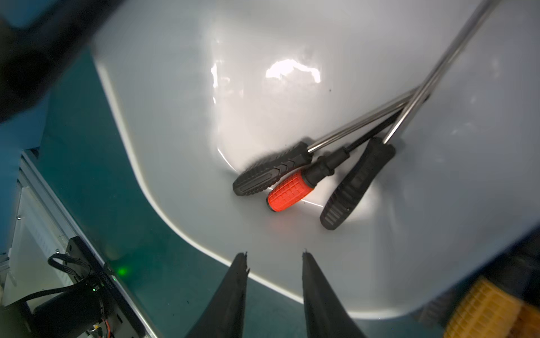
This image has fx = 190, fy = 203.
the orange handle seen at (289, 191) fingertip range (m): 0.057
